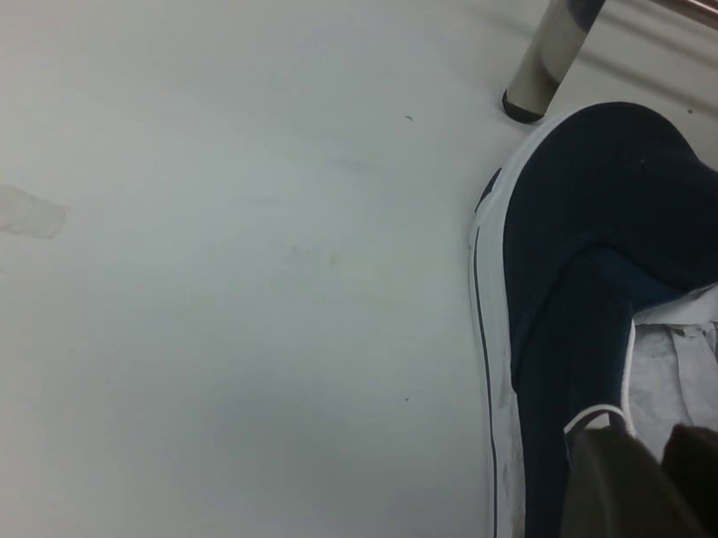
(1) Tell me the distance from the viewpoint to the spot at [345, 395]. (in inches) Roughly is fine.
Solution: About 10in from the camera.
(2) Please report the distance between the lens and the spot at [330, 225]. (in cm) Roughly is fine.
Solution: Somewhere near 30cm.
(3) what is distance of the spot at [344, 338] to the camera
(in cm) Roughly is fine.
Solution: Around 26cm.
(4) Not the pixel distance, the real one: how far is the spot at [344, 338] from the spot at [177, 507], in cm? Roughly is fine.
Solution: Just about 8cm.
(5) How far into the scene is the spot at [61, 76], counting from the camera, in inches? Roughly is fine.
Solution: Around 12in.
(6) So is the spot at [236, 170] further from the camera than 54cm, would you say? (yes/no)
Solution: No.
